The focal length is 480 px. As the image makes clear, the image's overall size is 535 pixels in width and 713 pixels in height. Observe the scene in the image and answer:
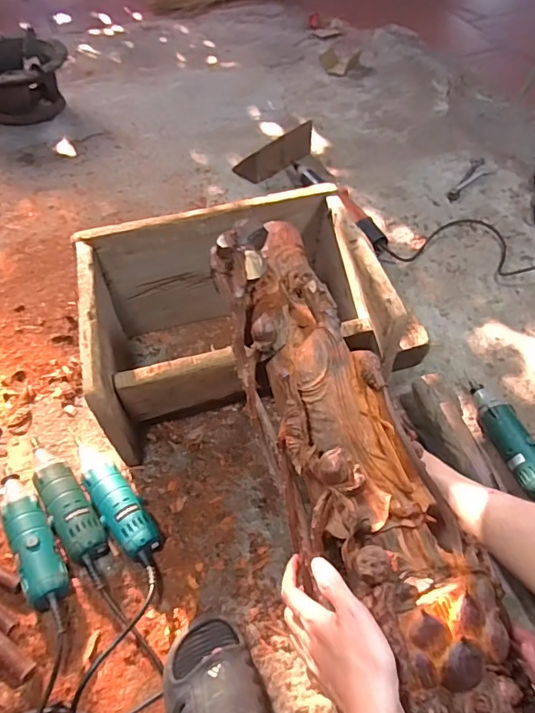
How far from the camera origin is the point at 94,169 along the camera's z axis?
1.279 metres

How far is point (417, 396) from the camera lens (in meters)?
0.777

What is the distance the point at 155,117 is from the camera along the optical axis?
1398mm

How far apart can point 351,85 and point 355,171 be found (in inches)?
17.79

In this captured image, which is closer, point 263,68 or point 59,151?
point 59,151

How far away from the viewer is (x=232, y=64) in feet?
5.301

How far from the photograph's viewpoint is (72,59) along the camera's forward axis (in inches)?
62.90

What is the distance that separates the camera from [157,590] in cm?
63.6

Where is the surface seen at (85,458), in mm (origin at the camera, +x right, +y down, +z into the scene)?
(-274, 154, 721)

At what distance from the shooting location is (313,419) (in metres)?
0.499

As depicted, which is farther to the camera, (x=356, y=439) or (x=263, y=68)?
(x=263, y=68)

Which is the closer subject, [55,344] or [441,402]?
[441,402]

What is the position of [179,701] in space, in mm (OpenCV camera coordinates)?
(-97, 380, 522)

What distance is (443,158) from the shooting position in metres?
1.241

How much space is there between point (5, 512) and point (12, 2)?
224.9cm

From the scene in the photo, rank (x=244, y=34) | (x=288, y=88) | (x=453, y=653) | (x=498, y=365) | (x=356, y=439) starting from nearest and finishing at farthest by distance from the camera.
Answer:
(x=453, y=653) → (x=356, y=439) → (x=498, y=365) → (x=288, y=88) → (x=244, y=34)

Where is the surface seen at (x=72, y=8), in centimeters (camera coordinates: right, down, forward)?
(-79.2, -141.7, 196.7)

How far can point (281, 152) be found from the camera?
121.9 centimetres

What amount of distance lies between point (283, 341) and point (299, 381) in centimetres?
5.0

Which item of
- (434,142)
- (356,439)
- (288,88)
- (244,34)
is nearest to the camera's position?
(356,439)

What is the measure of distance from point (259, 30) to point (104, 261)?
160.6cm

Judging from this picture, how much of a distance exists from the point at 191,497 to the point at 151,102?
1232mm

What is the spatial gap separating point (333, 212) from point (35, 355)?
59.8cm
